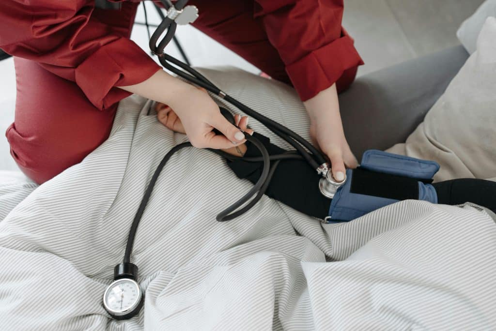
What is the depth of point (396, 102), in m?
0.966
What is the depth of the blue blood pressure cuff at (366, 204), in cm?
73.1
